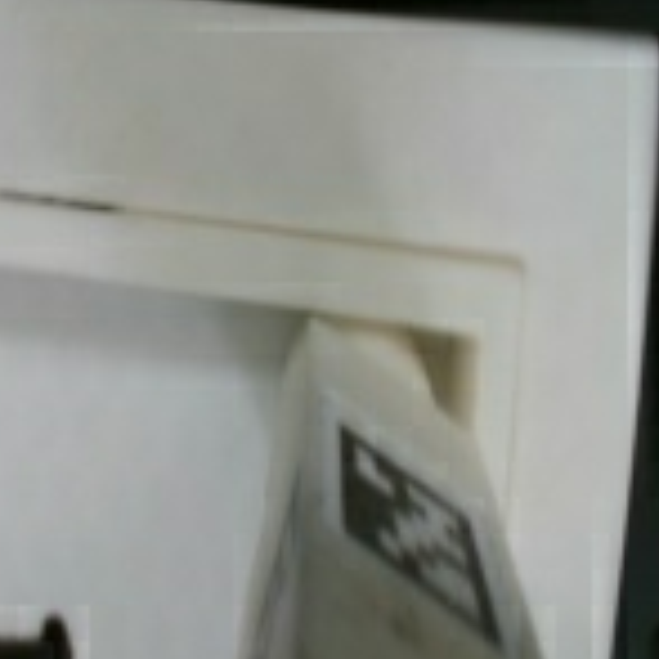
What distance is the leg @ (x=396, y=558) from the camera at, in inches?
3.4 in.

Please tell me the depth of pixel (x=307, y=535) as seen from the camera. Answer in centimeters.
8.1 cm.

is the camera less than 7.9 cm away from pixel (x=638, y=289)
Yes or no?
No.

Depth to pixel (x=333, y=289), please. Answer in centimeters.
12.1 cm.

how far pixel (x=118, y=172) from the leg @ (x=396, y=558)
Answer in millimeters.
62 mm.

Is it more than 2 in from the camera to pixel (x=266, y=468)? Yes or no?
Yes.

